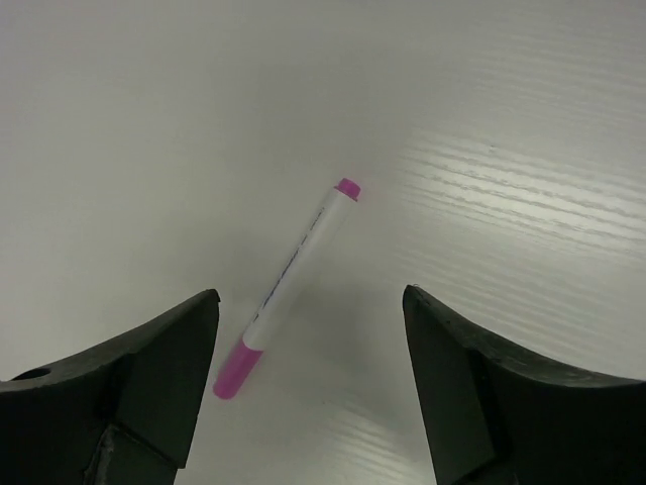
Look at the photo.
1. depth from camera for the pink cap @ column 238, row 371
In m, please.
About 0.190 metres from the camera.
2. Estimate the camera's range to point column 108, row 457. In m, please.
0.074 metres or so.
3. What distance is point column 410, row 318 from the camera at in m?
The depth is 0.143 metres.
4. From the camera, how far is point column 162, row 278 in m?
It's about 0.201 metres away.
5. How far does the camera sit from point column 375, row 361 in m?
Estimated at 0.185 metres.
